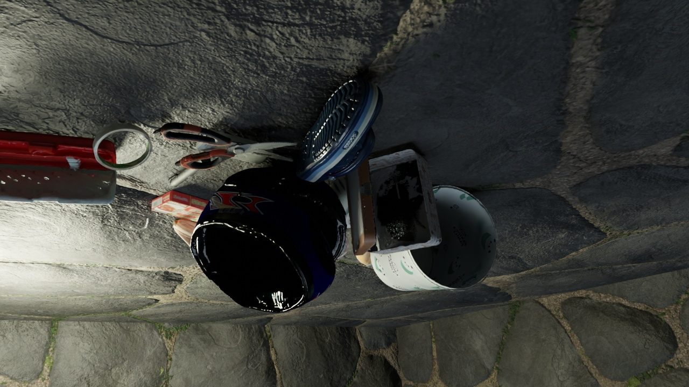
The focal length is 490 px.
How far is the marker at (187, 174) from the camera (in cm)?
91.6
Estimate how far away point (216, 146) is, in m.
0.792
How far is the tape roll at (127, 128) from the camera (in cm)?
78.1
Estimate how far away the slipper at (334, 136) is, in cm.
75.8
